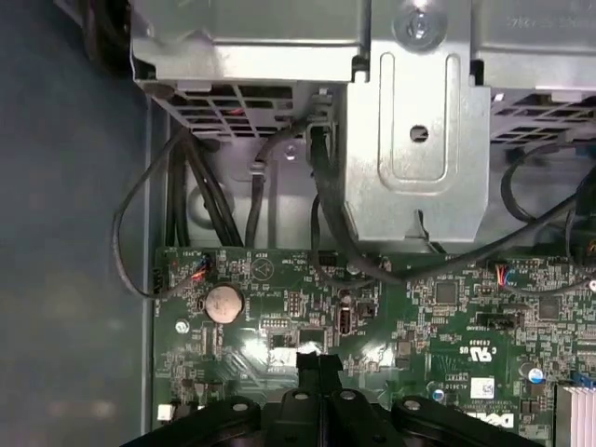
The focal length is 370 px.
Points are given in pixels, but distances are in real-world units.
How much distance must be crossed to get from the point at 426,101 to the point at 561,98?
0.175 ft

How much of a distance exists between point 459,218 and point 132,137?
154mm

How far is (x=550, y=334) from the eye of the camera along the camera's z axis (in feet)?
0.68

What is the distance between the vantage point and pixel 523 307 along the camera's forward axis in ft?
0.67

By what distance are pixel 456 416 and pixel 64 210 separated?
0.14 meters

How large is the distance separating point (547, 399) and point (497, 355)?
0.04m

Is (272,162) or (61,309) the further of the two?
(272,162)

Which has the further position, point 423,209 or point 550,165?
point 550,165

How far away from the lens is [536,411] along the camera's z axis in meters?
0.21

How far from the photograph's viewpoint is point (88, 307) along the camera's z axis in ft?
0.48

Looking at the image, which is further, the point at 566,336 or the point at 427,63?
the point at 566,336

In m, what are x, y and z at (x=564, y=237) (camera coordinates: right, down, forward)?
(0.147, 0.005, 0.200)

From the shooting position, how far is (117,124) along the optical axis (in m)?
0.17

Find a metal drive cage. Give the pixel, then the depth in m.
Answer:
(413,140), 0.124 m

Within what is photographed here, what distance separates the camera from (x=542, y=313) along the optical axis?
20.7 centimetres

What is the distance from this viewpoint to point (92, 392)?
6.02 inches

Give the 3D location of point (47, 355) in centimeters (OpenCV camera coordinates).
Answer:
(-8.5, 4.3, 12.4)

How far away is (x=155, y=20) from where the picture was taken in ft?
0.40
